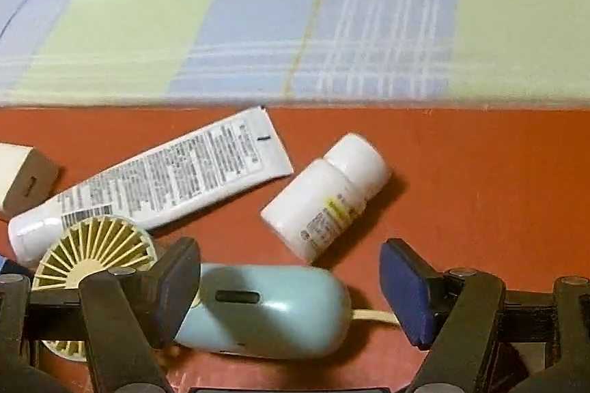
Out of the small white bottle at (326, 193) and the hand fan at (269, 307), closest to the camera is the hand fan.
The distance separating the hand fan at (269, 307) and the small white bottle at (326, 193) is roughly 4.7 cm.
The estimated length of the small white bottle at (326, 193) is 4.7 cm.
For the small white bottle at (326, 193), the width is 2.6 cm.
